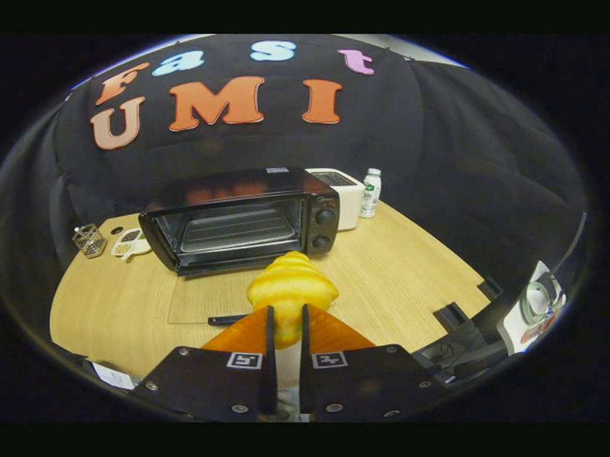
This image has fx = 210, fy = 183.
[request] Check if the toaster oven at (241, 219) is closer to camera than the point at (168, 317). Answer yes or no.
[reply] no
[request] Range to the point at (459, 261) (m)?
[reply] Around 0.452m.
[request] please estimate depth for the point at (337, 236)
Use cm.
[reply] Estimated at 55.1cm.
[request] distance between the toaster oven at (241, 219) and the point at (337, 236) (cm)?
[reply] approx 25.5cm
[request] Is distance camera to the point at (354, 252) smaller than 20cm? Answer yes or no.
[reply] no
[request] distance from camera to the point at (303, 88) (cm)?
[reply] It's roughly 66.1cm from the lens.
